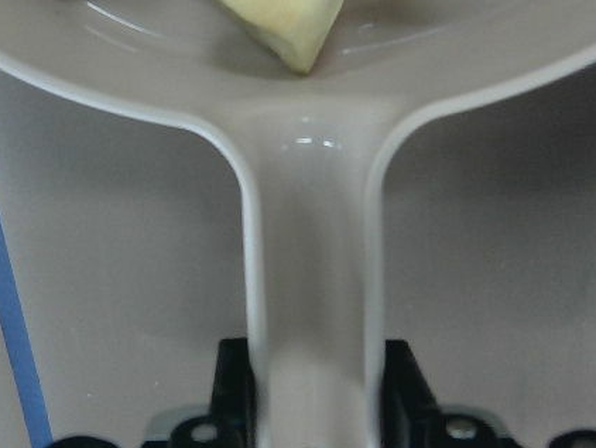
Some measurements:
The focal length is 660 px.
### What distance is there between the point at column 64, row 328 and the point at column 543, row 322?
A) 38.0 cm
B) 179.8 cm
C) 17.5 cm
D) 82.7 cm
C

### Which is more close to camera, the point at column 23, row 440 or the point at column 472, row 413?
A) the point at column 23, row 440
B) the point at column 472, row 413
B

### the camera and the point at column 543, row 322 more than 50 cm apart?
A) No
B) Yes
A

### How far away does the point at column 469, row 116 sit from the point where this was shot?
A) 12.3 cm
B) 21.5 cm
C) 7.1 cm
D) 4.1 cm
B

